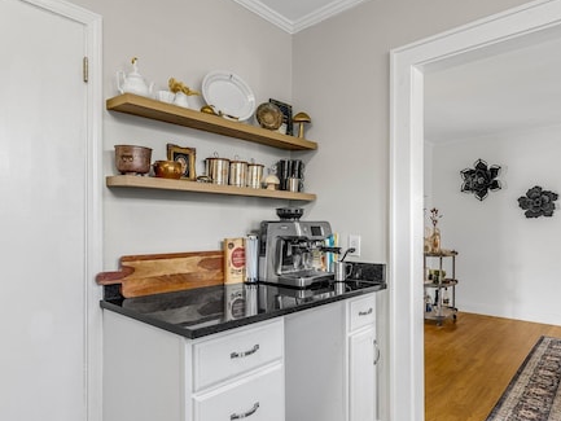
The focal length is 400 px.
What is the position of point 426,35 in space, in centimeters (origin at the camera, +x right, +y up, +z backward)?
(72, 86, -204)

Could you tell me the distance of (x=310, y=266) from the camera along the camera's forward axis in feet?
7.13

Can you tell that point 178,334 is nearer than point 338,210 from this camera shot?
Yes

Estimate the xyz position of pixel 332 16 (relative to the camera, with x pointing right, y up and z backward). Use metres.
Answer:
(0.30, 1.15, -2.42)

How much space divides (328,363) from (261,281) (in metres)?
0.53

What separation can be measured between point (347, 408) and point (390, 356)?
373mm

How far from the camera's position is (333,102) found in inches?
94.4

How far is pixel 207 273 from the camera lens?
198 cm

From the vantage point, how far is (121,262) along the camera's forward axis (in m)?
1.66

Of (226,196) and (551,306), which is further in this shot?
(551,306)

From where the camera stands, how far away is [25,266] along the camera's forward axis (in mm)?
1399

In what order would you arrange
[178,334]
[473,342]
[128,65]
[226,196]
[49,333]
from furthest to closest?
[473,342] → [226,196] → [128,65] → [49,333] → [178,334]

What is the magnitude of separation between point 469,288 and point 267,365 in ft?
15.9

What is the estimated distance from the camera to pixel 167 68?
1909 mm

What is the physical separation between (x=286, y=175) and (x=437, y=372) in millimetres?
2136

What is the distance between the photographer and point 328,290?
1.89 meters

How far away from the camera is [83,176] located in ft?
5.14

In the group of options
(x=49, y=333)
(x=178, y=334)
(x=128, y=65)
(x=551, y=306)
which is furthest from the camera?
(x=551, y=306)

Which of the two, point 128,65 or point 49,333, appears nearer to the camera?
point 49,333

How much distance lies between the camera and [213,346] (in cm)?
126

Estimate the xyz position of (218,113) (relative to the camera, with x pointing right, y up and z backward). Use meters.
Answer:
(-0.32, 0.50, -2.04)

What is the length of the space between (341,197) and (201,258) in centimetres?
91

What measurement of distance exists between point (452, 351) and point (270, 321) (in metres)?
3.00
